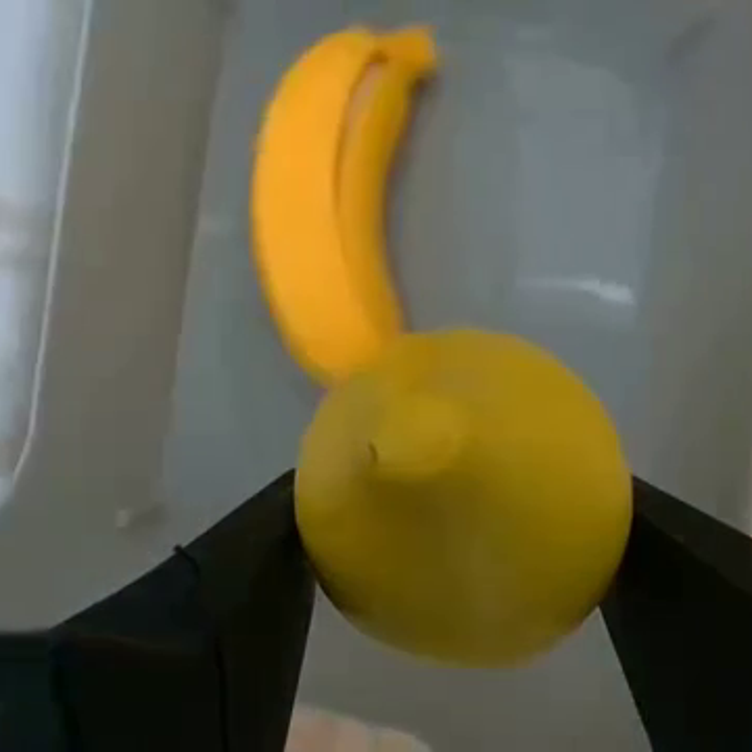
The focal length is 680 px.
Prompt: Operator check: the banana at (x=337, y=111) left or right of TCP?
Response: left

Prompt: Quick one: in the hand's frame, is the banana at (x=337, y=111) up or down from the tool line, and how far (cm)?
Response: up: 5.9 centimetres

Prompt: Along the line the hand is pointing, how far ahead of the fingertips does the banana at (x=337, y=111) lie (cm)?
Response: approx. 7.6 centimetres

